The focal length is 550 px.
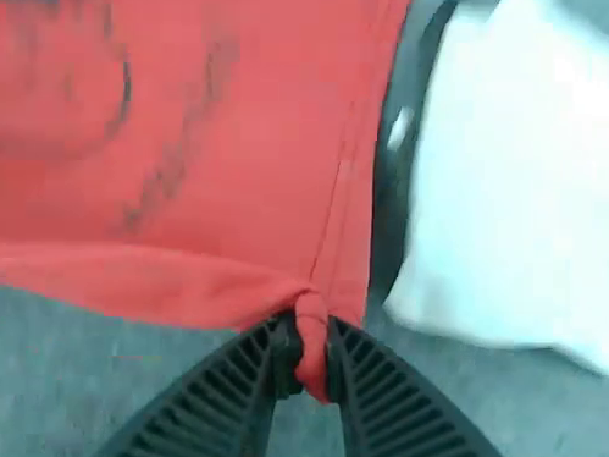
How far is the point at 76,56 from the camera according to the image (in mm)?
253

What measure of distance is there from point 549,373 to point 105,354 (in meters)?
0.23

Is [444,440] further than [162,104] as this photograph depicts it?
No

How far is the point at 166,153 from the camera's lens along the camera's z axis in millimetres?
247

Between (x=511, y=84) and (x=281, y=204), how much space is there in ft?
0.42

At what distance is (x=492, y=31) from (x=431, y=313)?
0.14 meters

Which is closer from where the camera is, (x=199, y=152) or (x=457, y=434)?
(x=457, y=434)

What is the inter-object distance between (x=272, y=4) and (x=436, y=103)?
3.68 inches

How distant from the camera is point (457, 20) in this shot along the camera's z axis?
27.5 centimetres

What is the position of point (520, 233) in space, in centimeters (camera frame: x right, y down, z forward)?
(10.3, 0.3, 25.6)

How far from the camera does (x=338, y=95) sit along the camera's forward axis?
0.27 m

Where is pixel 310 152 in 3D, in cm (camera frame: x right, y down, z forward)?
(0.3, -3.5, 25.3)

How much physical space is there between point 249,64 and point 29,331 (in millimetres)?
158

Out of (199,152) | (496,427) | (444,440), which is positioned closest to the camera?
(444,440)

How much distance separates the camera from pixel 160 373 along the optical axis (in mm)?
266

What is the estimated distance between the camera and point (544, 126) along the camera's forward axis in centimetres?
26.6

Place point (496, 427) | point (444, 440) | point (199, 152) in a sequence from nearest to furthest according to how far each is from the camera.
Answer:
point (444, 440) → point (199, 152) → point (496, 427)

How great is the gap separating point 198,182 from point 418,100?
125 mm

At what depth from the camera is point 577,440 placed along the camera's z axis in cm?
29.3

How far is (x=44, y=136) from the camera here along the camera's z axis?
0.791 ft

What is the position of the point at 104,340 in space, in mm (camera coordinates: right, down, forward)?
(-93, 52, 264)

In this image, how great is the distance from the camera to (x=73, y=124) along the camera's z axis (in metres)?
0.24

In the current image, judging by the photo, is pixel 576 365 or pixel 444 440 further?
pixel 576 365
